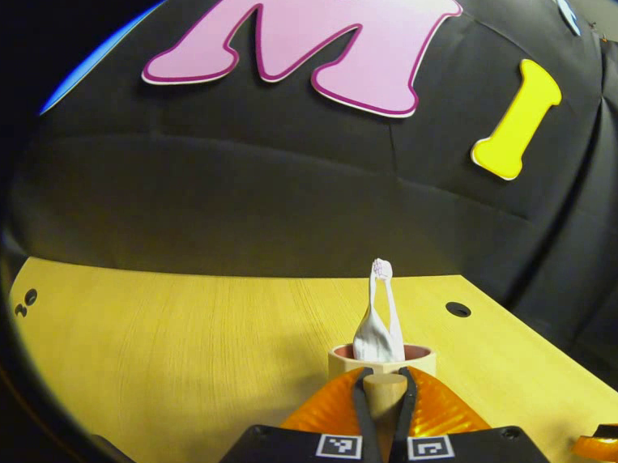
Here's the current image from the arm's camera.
**Along the viewing direction, how far away is the spot at pixel [210, 389]?**
215mm.

**camera to the spot at pixel [539, 290] distance pls**
454mm.

**what depth is the spot at pixel [587, 225] at**
350mm.

**I want to know how far the spot at pixel [541, 79] is from the camera.**
253mm.

**From the camera's point of view, is the spot at pixel [334, 106] or the spot at pixel [498, 273] farther away?**
The spot at pixel [498, 273].

**Give the depth of the spot at pixel [390, 199] relative to the camera.**
381mm.

